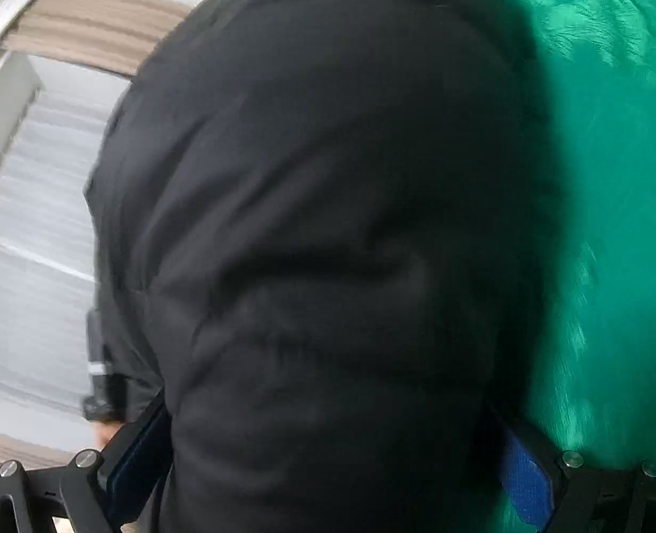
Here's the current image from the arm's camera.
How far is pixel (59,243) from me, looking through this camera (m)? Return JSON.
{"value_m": 1.99}
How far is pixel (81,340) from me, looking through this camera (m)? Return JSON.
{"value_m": 2.08}
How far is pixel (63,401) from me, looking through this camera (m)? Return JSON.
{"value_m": 1.95}
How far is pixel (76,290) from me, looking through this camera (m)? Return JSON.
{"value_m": 2.07}
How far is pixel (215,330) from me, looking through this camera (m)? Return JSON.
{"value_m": 0.07}
